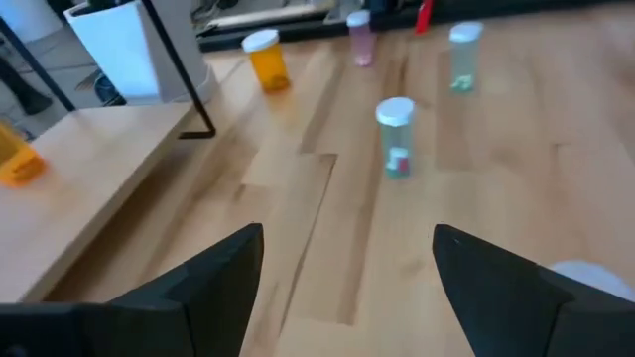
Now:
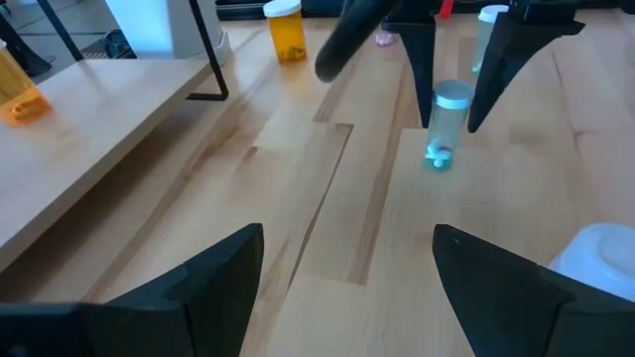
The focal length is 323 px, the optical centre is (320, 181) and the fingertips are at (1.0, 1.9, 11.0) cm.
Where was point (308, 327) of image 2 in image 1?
out of view
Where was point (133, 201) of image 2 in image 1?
[131, 251]
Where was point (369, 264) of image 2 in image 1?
[357, 301]
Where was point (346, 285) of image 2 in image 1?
[336, 325]
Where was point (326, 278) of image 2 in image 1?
[316, 319]
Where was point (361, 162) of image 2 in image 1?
[346, 193]
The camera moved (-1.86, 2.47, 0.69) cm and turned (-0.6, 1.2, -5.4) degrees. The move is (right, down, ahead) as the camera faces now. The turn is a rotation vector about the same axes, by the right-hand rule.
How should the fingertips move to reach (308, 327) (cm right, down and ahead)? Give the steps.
In image 1: out of view, so can't triangulate
Depth by eye ≈ 17.7 cm
Right of the camera = (x - centre x) * depth / focal length = (308 - 320) * 17.7 / 323 = -0.7 cm
Down from the camera = (y - centre y) * depth / focal length = (327 - 181) * 17.7 / 323 = 8.0 cm
From the fingertips = (right, down, depth) - fingertips = (-0.7, 8.0, 17.7) - (1.0, 1.9, 11.0) = (-1.7, 6.1, 6.7) cm
Is that point where the fingertips would close? no
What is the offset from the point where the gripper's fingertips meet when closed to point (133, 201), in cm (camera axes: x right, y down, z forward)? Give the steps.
In image 1: (131, 251)
Lens distortion: small
With the camera's turn undone = (131, 251) rotated by (0.6, -1.2, 5.4) degrees = (117, 230)
Shift in y = 230 - 201 = 29 px
Pixels from centre = 230 - 181 = 49 px
Depth = (focal length * move down - pixels from centre * move ahead) / shift = (323 * 2.47 - 49 * 0.69) / 29 = (797.81 - 33.81) / 29 = 764 / 29 = 26.3 cm
Right of the camera ≈ -15.4 cm
Down from the camera ≈ 1.7 cm
From the fingertips = (right, down, depth) - fingertips = (-15.4, 1.7, 26.3) - (1.0, 1.9, 11.0) = (-16.4, -0.2, 15.3) cm
Is that point where the fingertips would close? no
